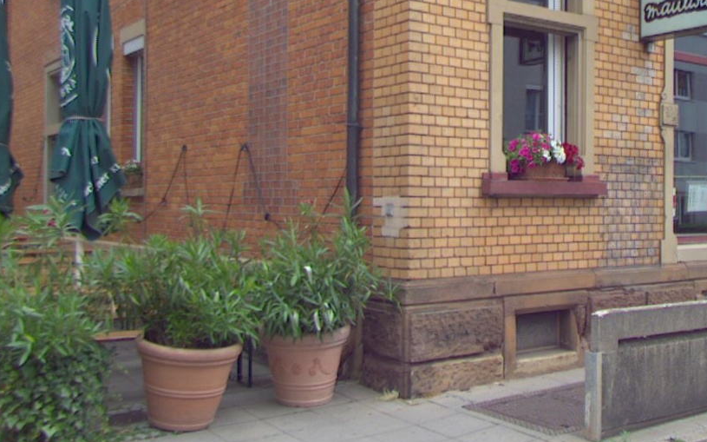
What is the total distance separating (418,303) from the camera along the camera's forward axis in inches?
263

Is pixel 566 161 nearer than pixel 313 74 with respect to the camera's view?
Yes

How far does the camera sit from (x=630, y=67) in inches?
314

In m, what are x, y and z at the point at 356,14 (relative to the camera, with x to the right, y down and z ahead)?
(0.03, -1.64, 7.15)

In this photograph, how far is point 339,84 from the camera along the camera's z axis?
7.62m

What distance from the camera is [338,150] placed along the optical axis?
761cm

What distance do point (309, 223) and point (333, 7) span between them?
2071mm

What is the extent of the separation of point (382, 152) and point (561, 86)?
2.00 metres

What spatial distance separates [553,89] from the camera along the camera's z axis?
7.80 m

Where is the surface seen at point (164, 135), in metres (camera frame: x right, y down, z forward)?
(-2.35, -1.05, 11.31)

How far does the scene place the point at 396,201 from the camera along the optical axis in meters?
6.83

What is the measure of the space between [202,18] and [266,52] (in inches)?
69.7

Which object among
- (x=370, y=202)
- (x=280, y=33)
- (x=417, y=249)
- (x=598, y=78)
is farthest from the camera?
(x=280, y=33)

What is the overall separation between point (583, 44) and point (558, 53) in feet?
0.79

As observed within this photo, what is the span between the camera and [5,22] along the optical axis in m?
10.2

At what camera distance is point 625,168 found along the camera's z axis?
26.1ft

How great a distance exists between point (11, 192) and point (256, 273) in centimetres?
495

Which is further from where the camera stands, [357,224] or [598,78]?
[598,78]

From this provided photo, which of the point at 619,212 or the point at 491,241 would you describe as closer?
the point at 491,241

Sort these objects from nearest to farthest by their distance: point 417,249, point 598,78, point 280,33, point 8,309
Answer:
1. point 8,309
2. point 417,249
3. point 598,78
4. point 280,33

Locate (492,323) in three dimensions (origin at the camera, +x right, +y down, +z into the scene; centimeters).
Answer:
(115, 81, 700)

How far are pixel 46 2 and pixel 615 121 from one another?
12.1 metres

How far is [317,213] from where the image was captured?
7.95m
